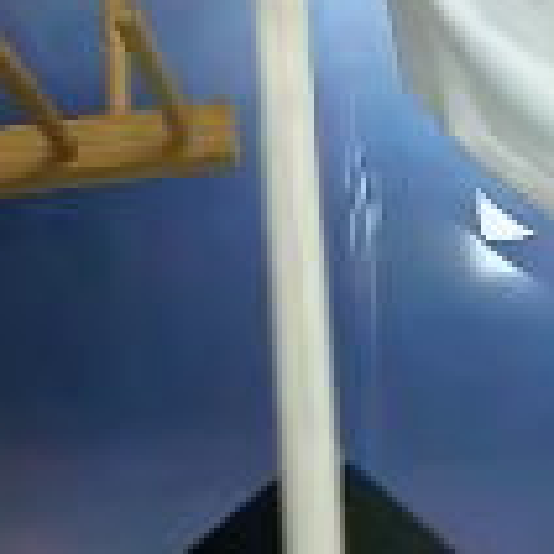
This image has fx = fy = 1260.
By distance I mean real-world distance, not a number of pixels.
(1) Give me the direct distance from pixel (x=91, y=154) to pixel (x=86, y=138). Reply in plain English.
Solution: The distance is about 0.6 cm.
(2) Please estimate how far pixel (x=107, y=195) lies from pixel (x=216, y=13). Reply in plain English.
Solution: Somewhere around 7.6 cm.
(3) For this image, determine the depth of pixel (x=216, y=13). Reply in plain English.
Solution: Approximately 44.0 cm.
(4) distance from camera to pixel (x=525, y=504)? Reply in plain English.
Solution: I'd estimate 37.6 cm.
(5) From where this photo was taken, how far away is pixel (x=499, y=96)? Reply in plain English.
Solution: It's 38.6 cm away.
